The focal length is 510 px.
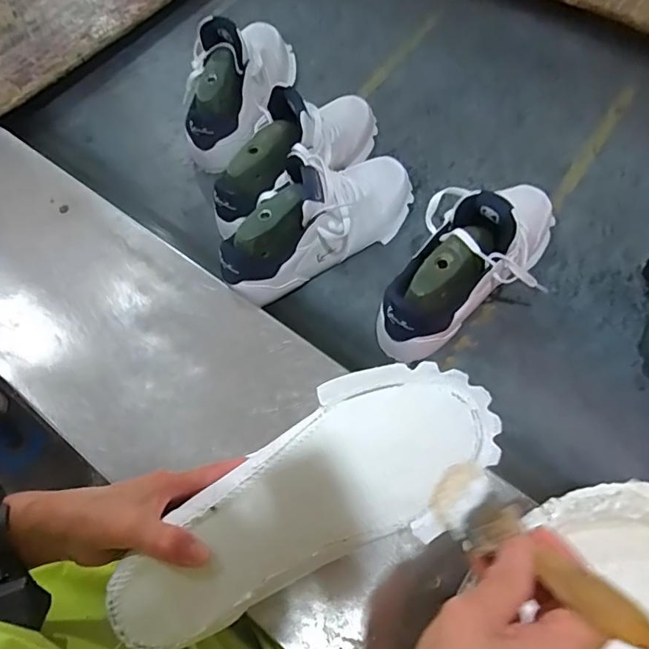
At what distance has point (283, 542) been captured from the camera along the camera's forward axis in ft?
1.08

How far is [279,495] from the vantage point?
1.099 feet

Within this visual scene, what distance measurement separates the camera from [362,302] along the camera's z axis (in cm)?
63.4

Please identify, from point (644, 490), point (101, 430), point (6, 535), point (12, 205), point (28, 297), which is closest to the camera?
point (6, 535)

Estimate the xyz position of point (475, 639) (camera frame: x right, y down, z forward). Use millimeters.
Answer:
(69, 146, 232)

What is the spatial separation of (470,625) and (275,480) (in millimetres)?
147

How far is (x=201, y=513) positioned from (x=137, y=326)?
291mm

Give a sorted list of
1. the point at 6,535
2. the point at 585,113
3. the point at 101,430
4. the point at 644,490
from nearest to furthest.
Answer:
1. the point at 6,535
2. the point at 644,490
3. the point at 101,430
4. the point at 585,113

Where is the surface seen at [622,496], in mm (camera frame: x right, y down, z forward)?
(217, 128, 390)

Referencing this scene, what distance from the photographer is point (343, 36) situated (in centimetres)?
87.1

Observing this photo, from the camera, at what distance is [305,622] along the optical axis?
412 mm

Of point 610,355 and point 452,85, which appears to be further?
point 452,85

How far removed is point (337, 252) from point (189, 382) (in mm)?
235

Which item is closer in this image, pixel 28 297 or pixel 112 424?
pixel 112 424

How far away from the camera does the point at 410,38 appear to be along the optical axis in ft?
2.83

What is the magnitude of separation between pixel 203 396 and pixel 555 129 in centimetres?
60.8

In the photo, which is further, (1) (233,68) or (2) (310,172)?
(1) (233,68)

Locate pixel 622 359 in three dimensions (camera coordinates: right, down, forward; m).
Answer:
(0.324, 0.042, 0.596)

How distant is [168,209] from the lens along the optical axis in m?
0.74

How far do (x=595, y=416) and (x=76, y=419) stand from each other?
54.4 centimetres

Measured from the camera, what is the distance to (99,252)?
60.2 centimetres

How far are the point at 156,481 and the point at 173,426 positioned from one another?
157mm

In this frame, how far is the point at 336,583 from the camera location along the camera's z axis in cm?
43.2
